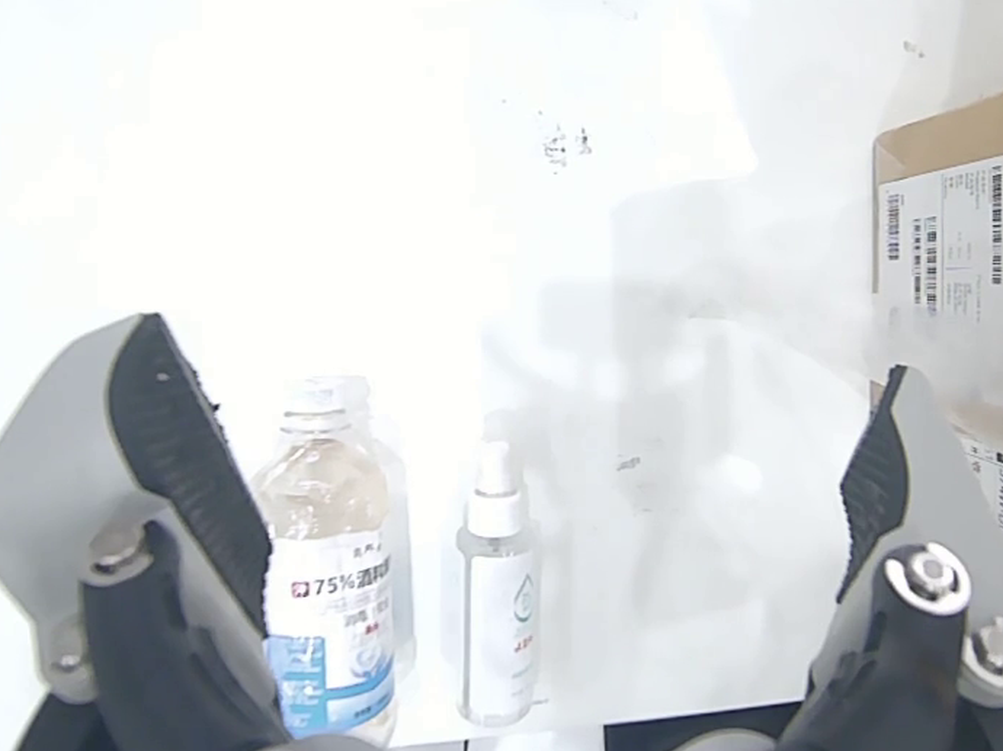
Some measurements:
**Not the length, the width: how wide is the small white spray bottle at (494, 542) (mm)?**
To fit around the small white spray bottle at (494, 542), the fingers should spread 37 mm.

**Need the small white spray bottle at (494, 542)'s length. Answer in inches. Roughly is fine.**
The estimated length of the small white spray bottle at (494, 542) is 6 in.

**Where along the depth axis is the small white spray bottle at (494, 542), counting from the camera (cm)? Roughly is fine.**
Seen from the camera, the small white spray bottle at (494, 542) lies at a depth of 34 cm.

